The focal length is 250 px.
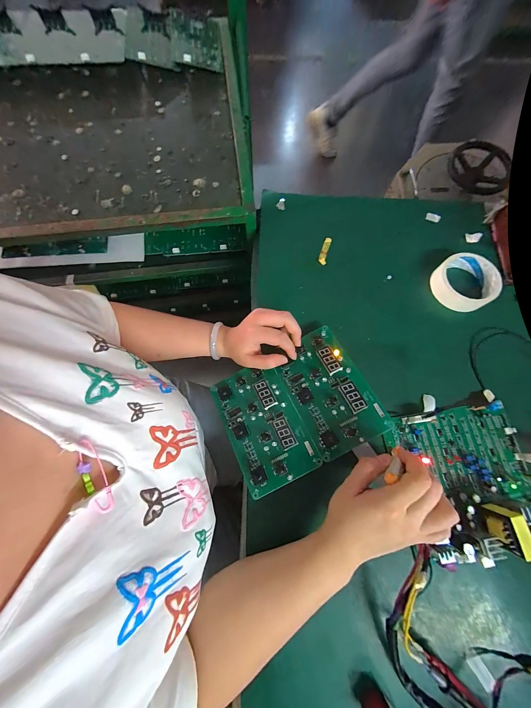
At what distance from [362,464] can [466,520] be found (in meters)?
0.173

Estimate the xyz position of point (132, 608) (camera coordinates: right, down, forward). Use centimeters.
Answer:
(-9.6, 18.3, 18.1)

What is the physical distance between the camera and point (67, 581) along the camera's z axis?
0.528ft

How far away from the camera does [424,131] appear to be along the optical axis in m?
1.140

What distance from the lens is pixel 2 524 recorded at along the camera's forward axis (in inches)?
5.86

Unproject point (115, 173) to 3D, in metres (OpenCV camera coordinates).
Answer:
(-0.272, -0.327, 0.456)

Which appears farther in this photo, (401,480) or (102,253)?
(102,253)

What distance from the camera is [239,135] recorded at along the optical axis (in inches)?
18.48

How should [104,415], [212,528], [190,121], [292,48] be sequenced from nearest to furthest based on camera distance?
[104,415], [212,528], [190,121], [292,48]

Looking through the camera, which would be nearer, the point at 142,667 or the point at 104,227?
the point at 142,667

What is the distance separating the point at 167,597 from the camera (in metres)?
0.209

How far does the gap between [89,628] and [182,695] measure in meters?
0.143

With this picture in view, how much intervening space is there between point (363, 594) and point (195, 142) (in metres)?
0.762

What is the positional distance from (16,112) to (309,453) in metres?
0.831

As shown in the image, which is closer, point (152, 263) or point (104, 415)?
point (104, 415)

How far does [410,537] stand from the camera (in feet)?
0.799

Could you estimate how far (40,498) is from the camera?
0.168 metres

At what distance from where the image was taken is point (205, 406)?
19.58 inches

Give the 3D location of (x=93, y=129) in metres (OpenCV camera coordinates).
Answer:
(-0.329, -0.429, 0.481)

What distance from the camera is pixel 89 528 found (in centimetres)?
18.4

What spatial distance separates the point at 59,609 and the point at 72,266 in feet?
1.899

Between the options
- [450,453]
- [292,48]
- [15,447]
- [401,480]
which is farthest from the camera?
[292,48]

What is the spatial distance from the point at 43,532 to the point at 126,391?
11.4cm
